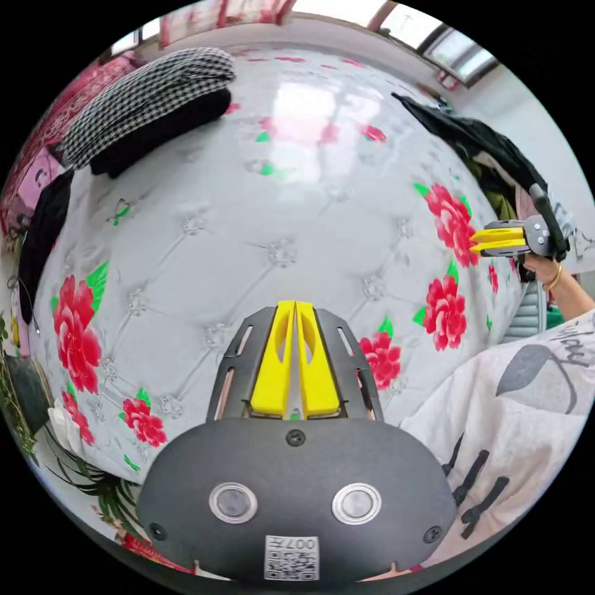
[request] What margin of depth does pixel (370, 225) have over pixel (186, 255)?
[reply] 3.9 cm
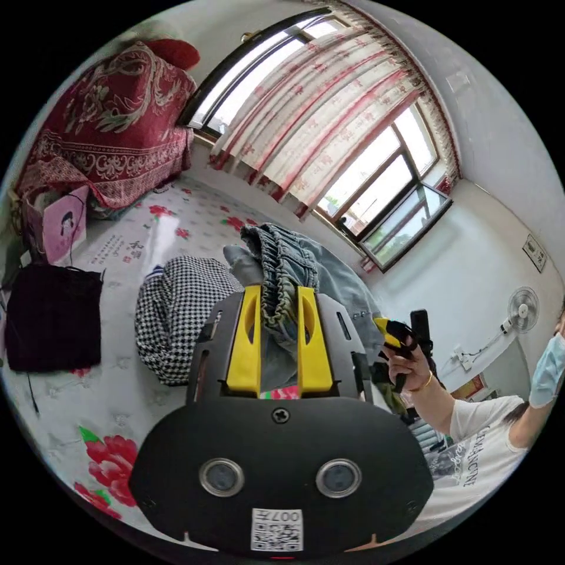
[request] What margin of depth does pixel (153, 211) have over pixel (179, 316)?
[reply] 33.5 cm
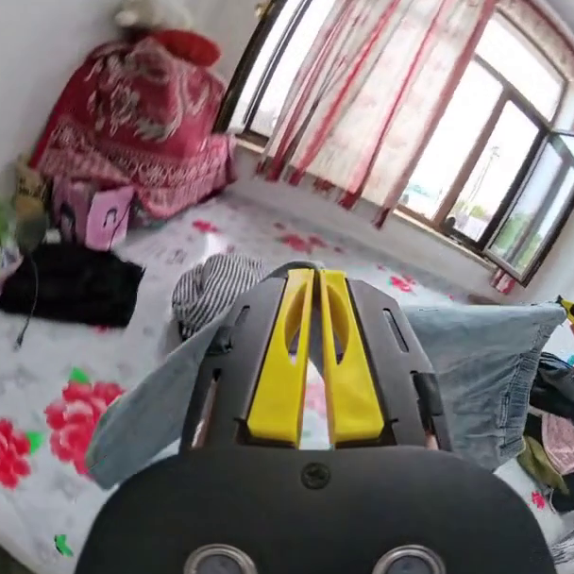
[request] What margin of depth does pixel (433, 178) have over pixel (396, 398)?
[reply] 175.5 cm
